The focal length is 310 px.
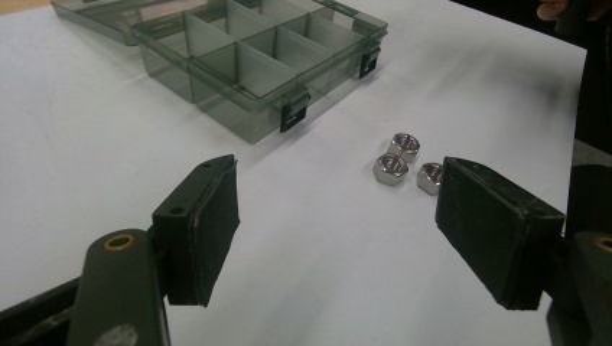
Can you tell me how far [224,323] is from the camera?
14.8cm

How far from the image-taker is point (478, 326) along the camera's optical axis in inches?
6.50

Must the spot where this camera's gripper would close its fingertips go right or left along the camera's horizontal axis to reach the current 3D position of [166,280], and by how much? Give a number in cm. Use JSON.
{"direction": "left", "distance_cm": 4.2}

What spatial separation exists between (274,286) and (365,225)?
69mm

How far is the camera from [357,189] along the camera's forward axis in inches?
8.51

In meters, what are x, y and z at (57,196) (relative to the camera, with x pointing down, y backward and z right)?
(0.014, -0.181, -0.145)

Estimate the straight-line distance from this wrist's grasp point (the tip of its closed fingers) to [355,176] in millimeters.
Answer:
115

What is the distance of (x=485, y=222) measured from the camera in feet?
0.267

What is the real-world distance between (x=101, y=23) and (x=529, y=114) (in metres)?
0.418

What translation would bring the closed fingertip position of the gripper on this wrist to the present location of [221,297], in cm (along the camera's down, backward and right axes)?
(6.0, -4.5, -5.2)

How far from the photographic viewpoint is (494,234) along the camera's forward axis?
0.078 m

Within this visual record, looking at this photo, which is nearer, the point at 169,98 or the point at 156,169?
the point at 156,169

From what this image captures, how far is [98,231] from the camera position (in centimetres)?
17.0

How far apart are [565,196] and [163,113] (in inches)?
12.53

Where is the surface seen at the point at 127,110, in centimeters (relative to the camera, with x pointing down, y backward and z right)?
(-4.8, -23.7, -13.6)

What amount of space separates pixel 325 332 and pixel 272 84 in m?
0.177

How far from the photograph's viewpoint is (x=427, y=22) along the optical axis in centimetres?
43.2

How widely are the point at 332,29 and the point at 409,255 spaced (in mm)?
218

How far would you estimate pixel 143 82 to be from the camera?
260mm

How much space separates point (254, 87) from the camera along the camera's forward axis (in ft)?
0.844

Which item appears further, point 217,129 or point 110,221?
point 217,129

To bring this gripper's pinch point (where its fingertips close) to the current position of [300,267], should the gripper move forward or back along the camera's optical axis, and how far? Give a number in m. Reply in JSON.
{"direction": "forward", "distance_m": 0.061}

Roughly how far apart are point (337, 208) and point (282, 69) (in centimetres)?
10.9

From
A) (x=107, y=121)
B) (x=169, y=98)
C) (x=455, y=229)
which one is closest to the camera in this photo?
(x=455, y=229)

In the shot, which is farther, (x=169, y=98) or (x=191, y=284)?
(x=169, y=98)

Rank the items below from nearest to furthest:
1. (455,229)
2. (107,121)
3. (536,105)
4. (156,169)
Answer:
(455,229), (156,169), (107,121), (536,105)

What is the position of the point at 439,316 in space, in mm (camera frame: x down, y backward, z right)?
(76, -165, 71)
